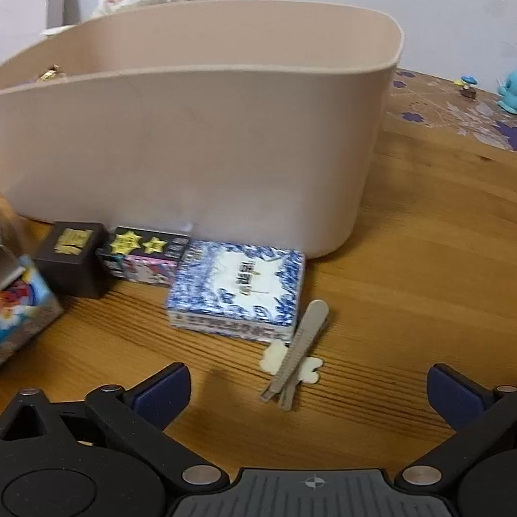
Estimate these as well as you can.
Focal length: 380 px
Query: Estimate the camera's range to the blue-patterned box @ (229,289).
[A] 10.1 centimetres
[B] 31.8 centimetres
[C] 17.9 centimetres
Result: [C]
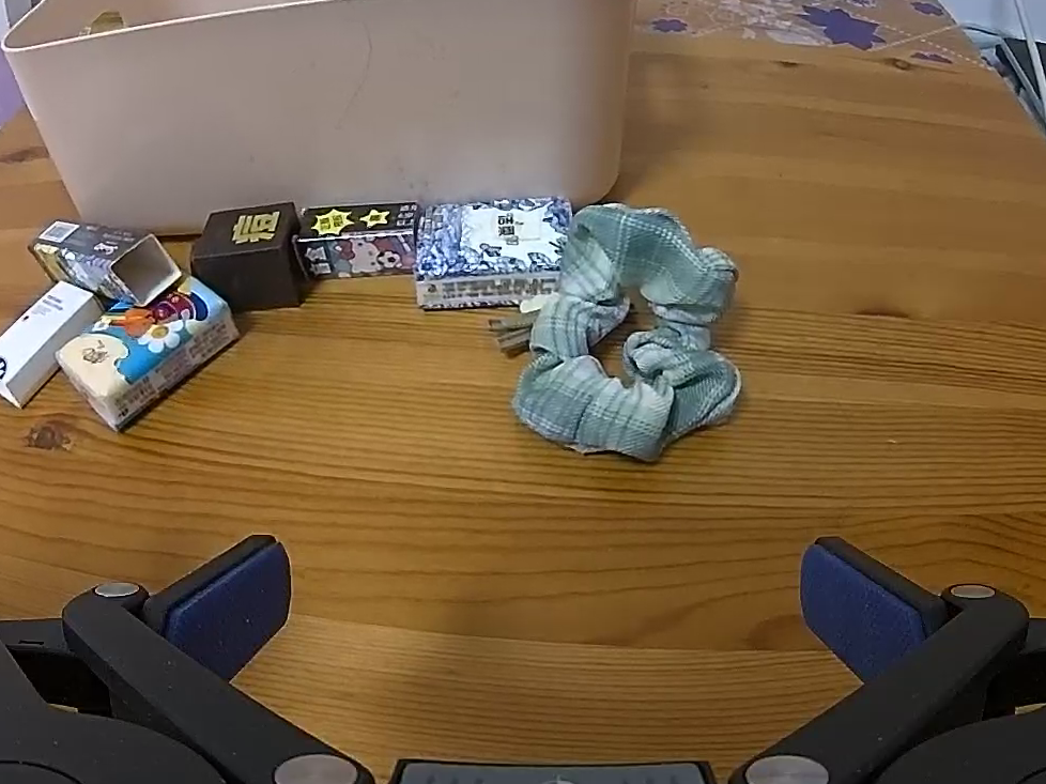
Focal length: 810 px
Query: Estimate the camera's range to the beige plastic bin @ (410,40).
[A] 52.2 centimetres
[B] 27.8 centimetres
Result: [B]
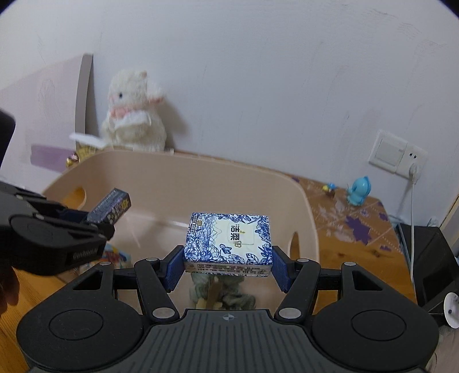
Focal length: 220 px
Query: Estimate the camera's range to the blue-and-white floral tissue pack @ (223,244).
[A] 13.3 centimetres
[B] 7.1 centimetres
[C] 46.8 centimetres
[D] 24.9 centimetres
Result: [A]
